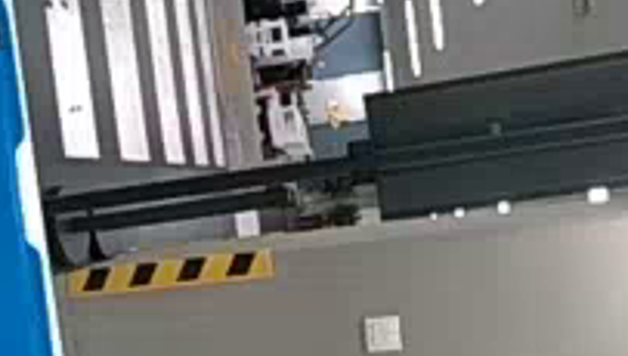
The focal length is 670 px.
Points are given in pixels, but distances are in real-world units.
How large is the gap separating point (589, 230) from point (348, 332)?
909 millimetres

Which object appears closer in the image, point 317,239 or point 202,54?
point 317,239

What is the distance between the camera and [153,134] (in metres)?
4.044

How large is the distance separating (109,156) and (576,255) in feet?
6.870

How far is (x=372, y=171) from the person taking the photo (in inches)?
68.49

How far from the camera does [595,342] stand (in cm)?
243.6

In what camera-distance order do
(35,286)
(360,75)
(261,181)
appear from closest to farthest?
(35,286)
(261,181)
(360,75)

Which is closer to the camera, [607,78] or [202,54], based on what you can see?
[607,78]

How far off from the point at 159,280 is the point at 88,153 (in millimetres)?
791

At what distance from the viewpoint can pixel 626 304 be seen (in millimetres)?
2433

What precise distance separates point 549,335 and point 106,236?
189.1 cm

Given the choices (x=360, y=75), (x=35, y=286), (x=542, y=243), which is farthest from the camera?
(x=360, y=75)

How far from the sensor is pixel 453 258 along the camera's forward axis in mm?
2457

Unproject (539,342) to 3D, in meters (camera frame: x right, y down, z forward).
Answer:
(0.787, 0.582, 2.443)

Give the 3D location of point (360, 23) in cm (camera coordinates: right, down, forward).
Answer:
(77.8, -273.4, 1226.6)

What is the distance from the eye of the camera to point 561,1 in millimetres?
4748

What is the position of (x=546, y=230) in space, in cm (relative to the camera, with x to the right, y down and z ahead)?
(80.1, 18.8, 244.6)

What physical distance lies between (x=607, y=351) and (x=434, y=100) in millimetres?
1252

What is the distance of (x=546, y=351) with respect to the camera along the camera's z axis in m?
2.441

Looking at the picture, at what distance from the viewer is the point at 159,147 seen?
412.3 centimetres

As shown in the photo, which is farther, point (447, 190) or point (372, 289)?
point (372, 289)

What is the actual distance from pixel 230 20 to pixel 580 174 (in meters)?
6.537

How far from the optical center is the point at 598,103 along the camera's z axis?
1747 millimetres
